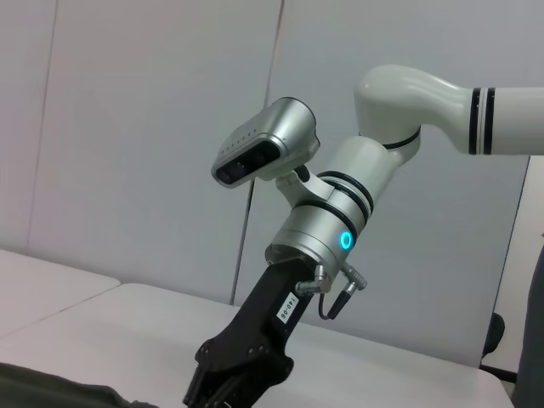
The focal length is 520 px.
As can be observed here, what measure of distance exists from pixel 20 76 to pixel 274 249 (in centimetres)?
67.4

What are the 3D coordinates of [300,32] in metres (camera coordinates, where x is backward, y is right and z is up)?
(-0.788, 0.052, 0.265)

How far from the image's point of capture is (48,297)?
2.438 ft

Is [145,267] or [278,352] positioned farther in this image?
[145,267]

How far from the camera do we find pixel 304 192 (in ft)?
1.55

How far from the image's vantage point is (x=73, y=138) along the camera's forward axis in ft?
2.93

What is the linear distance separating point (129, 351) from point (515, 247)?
2254 millimetres

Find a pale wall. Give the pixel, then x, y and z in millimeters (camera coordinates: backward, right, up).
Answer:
(128, 127), at (-869, -229, 133)

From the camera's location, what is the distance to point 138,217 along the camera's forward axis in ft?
2.89

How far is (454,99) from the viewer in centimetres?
48.0

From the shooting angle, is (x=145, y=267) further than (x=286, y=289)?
Yes

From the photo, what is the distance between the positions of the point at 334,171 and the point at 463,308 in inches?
15.97

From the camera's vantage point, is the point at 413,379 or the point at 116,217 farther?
the point at 116,217

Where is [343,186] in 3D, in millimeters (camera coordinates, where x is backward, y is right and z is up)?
(-481, 72, 19)

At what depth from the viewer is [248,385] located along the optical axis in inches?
15.39

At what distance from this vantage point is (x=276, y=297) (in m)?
0.42

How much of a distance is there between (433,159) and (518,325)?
2062mm

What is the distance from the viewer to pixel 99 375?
1.788ft
